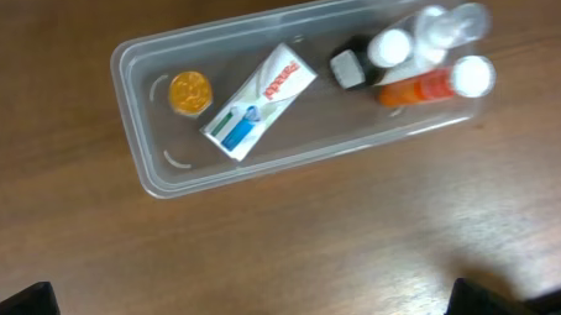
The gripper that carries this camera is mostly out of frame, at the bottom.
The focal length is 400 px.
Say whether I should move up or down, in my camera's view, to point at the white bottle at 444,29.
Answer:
In the camera picture, the jaws need to travel toward the white bottle at 444,29 by going up.
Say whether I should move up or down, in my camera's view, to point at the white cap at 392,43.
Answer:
In the camera picture, the jaws need to travel toward the white cap at 392,43 by going up.
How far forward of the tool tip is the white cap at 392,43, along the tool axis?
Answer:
The axial distance from the jaws to the white cap at 392,43 is 11.2 inches.
